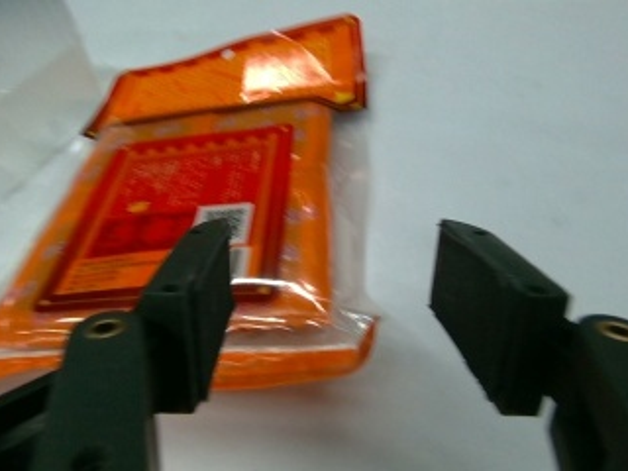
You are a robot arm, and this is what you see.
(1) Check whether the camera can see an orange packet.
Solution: Yes
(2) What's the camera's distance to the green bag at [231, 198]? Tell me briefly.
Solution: I can't tell, because I don't see any green bag.
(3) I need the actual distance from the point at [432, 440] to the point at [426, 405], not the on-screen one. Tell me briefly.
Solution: Somewhere around 1.1 cm.
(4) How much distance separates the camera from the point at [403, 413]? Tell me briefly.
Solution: The depth is 14.5 cm.
